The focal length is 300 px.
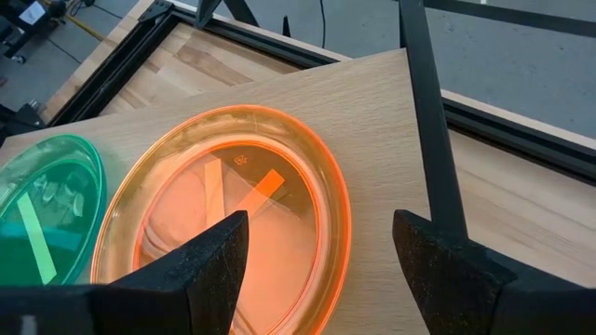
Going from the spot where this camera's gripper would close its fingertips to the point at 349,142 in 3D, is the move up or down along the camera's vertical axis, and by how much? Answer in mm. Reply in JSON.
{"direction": "up", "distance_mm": 34}

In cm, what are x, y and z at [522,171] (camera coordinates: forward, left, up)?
(26.4, -20.1, -0.3)

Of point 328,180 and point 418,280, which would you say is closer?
point 418,280

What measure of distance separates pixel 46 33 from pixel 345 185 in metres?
3.73

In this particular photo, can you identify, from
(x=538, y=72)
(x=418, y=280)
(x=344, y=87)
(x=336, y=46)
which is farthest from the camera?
(x=336, y=46)

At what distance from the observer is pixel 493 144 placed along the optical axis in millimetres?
281

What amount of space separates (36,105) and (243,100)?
2.051 ft

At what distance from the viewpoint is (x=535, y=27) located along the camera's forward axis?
1.13 meters

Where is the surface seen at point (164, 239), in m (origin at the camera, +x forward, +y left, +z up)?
(0.192, 0.084, -0.045)

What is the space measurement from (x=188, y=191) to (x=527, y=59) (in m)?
1.35

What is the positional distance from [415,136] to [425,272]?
0.09 meters

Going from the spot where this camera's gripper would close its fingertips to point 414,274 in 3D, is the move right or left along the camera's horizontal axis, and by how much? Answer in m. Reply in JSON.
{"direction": "right", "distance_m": 0.025}

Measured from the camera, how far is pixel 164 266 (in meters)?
0.06

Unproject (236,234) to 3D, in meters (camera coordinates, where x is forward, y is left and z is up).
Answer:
(0.087, 0.017, -0.019)

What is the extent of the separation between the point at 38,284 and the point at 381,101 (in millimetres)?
260

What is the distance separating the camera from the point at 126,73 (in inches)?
21.35

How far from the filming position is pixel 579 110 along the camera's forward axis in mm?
972

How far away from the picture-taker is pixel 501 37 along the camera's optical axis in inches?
45.84

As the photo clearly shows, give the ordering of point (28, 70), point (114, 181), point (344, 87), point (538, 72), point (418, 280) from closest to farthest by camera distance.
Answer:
point (418, 280)
point (344, 87)
point (114, 181)
point (538, 72)
point (28, 70)

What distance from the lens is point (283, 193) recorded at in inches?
6.98

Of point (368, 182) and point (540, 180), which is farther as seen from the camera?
point (540, 180)

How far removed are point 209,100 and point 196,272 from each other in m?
0.19

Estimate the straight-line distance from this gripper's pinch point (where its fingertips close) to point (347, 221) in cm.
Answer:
4.8

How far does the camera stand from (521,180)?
0.858 ft

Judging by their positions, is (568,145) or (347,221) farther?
(568,145)

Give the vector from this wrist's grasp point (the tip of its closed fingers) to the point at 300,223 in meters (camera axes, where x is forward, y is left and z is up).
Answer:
(0.059, 0.008, -0.012)

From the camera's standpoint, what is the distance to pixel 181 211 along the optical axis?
0.20m
